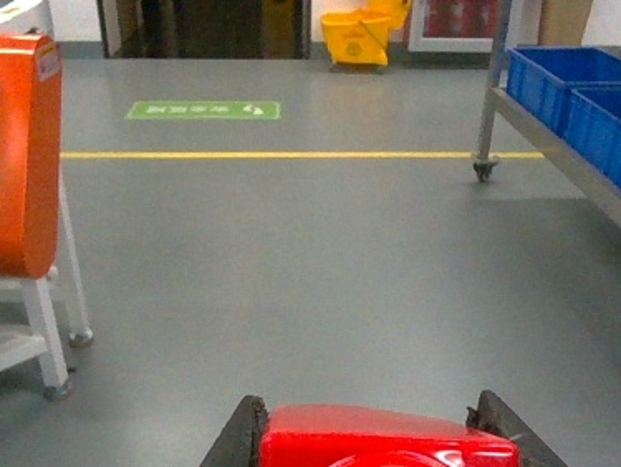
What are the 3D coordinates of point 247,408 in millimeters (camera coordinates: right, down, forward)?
(-10, 27, 100)

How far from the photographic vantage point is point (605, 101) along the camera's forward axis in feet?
6.757

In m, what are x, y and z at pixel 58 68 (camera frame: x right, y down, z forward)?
(-0.481, -0.313, 1.285)

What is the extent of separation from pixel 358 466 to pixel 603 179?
6.168 ft

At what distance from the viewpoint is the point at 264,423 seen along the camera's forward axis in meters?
0.095

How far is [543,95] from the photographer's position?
218.0cm

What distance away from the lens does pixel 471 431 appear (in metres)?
0.084

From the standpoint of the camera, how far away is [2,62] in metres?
1.179

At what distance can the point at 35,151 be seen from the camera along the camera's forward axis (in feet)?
3.967

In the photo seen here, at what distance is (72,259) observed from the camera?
1.642m

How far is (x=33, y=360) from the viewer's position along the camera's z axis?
66.07 inches

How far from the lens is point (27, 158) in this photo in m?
1.184

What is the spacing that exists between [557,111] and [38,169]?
5.078ft

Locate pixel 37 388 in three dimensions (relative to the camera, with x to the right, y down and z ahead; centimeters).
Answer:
(-66.2, 37.7, 158.9)
